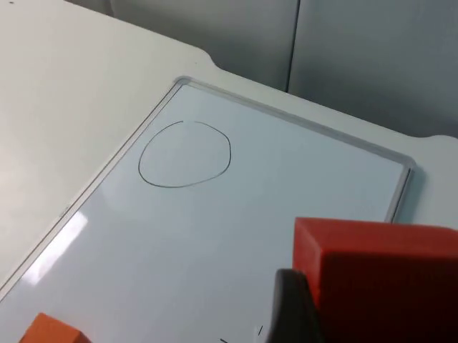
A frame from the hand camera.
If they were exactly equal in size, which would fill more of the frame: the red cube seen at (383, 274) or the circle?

the red cube

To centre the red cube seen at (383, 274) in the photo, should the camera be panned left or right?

right

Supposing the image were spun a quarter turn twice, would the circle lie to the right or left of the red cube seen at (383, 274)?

right

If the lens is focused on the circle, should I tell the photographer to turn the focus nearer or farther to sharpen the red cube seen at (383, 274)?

nearer

